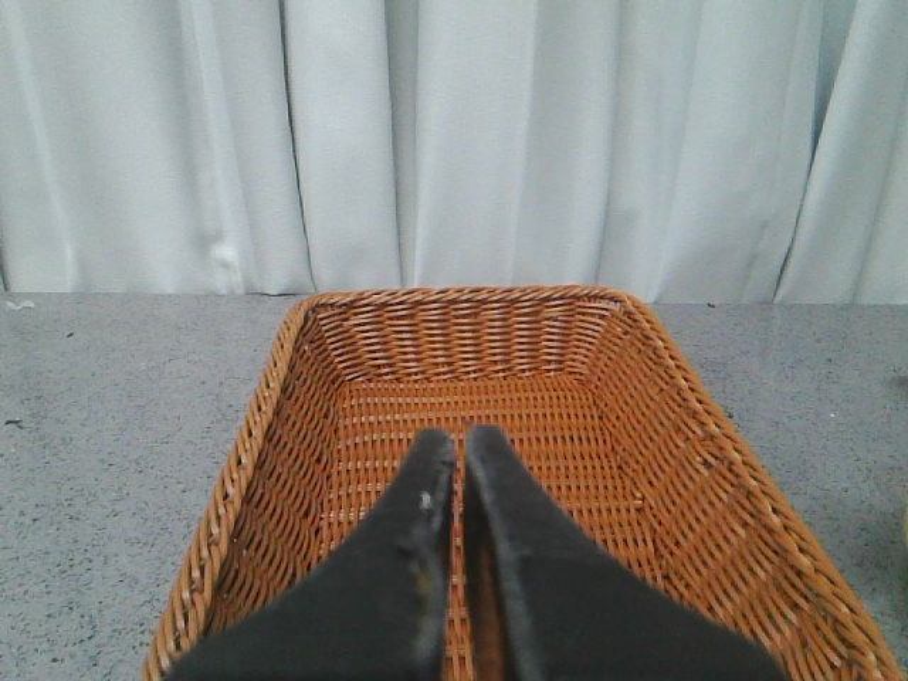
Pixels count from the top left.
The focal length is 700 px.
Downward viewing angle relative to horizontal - 28°
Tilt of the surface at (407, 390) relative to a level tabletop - 2°
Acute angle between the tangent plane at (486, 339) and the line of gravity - 18°
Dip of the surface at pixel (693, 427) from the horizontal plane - 66°
